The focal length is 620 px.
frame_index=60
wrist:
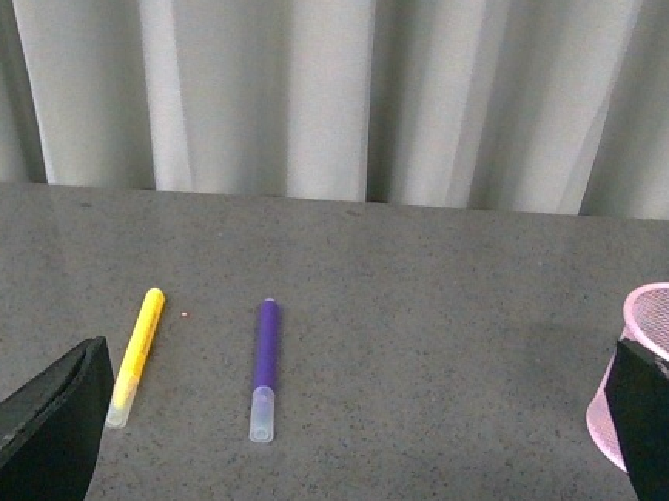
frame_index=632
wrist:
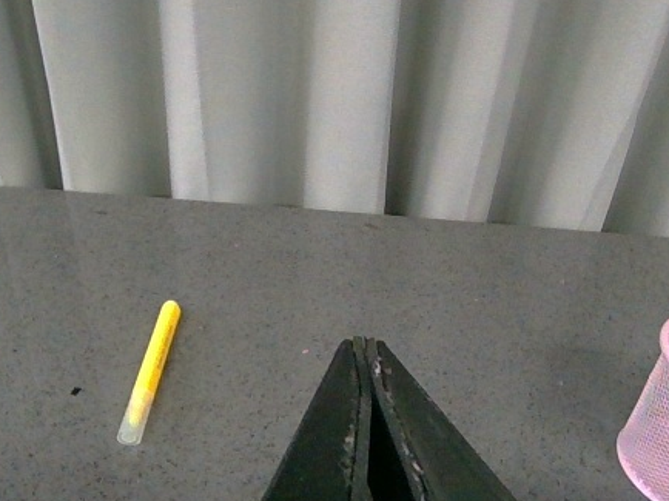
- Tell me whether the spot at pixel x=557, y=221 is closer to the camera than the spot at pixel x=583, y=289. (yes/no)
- No
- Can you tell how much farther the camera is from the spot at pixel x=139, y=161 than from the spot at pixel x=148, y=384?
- About 24.3 cm
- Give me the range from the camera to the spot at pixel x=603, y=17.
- About 56.3 cm
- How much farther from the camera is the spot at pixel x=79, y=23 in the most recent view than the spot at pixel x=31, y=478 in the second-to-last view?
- 47.2 cm
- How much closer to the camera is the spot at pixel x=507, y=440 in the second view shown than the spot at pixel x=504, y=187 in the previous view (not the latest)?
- 29.0 cm
